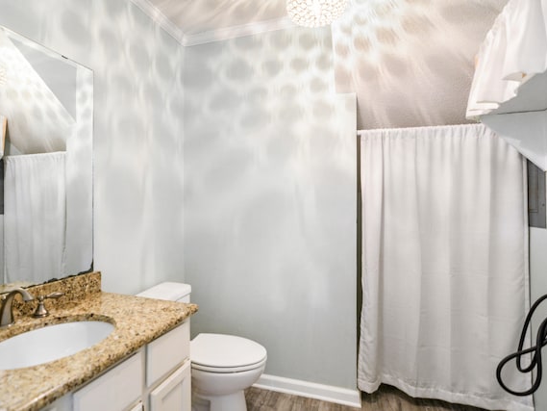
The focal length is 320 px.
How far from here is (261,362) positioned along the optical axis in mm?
1762

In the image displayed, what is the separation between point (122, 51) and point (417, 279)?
2.36m

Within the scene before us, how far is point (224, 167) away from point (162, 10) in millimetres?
1115

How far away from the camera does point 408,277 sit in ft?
7.28

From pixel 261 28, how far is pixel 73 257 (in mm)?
1896

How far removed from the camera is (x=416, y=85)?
2028 millimetres

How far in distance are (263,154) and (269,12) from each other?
92 centimetres

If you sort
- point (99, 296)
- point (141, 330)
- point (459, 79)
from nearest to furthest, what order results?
point (141, 330), point (99, 296), point (459, 79)

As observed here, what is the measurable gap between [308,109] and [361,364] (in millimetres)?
1766

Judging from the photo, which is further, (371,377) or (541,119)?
(371,377)

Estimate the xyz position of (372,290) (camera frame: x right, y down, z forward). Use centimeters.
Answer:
(67, 58, 222)

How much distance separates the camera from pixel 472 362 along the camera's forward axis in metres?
2.11

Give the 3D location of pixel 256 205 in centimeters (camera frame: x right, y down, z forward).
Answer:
(-13, 0, 232)

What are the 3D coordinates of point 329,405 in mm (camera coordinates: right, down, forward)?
(359, 1298, 2105)

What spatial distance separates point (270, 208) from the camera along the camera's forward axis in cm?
229

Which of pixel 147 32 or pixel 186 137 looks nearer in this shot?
pixel 147 32

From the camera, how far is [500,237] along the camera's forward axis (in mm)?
2077

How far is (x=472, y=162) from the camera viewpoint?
83.6 inches

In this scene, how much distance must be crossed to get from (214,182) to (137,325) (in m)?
1.37

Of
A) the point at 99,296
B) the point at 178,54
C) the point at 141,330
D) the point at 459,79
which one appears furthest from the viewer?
the point at 178,54

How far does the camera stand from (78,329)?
1296 millimetres

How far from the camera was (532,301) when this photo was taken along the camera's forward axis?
200 cm

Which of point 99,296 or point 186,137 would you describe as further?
point 186,137
